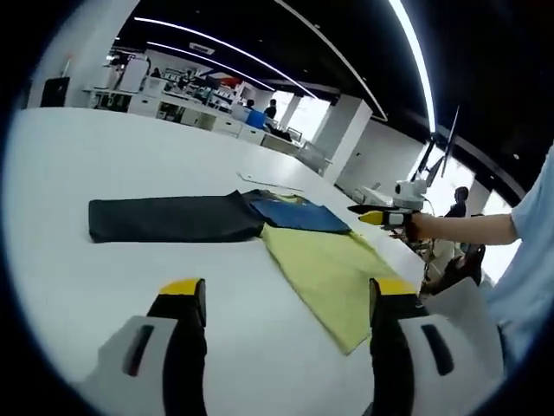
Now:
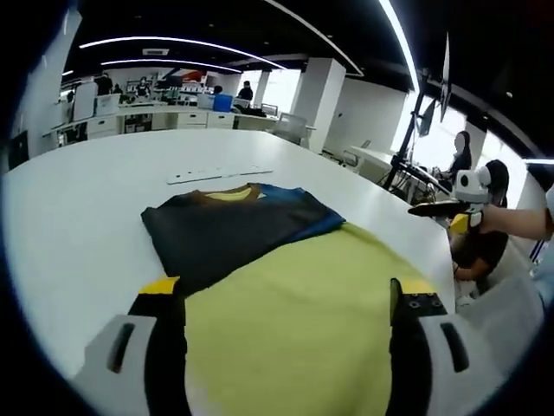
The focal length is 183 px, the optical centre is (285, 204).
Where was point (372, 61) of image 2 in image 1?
[398, 109]
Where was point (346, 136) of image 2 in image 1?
[359, 175]
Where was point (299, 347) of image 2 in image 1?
[329, 272]
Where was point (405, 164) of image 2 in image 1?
hidden
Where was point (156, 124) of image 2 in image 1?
[186, 119]
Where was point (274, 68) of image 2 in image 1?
[306, 94]
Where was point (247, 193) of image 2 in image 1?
[295, 200]
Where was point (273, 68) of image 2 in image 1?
[305, 94]
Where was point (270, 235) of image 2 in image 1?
[311, 224]
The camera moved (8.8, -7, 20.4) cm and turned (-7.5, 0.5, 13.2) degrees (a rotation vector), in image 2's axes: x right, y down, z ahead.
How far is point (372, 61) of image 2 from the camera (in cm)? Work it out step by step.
Match in image 1: (398, 109)
Lens distortion: too large to triangulate
Depth ~ 282.1 cm
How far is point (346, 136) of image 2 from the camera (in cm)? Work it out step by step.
Match in image 1: (359, 175)
Lens distortion: too large to triangulate
Depth ~ 465.3 cm
